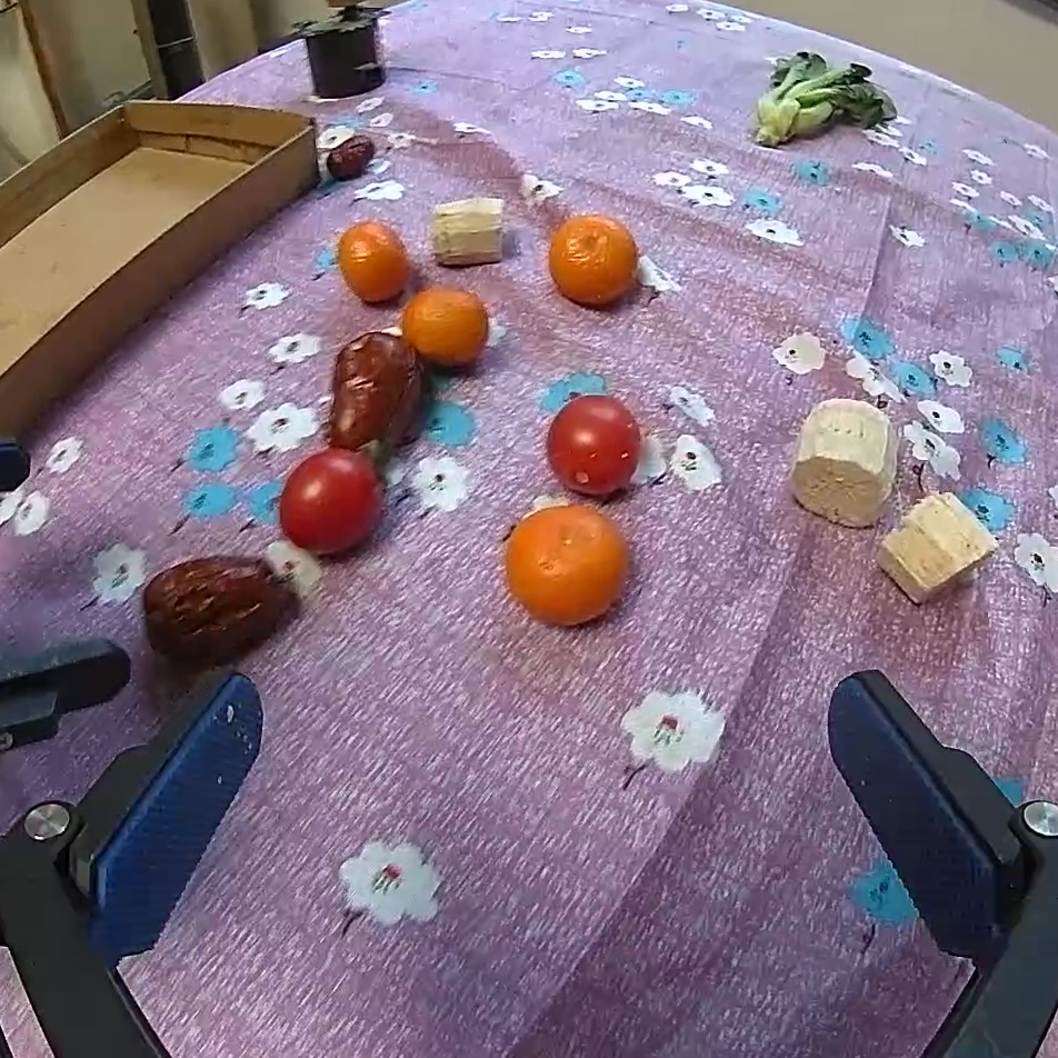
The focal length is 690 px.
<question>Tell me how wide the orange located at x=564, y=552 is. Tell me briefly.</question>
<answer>3.3 cm or so.</answer>
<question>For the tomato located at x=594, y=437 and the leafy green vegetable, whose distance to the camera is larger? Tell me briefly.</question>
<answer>The leafy green vegetable lies farther out.</answer>
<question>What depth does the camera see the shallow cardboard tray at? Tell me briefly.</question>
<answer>Roughly 30.2 cm from the viewpoint.</answer>
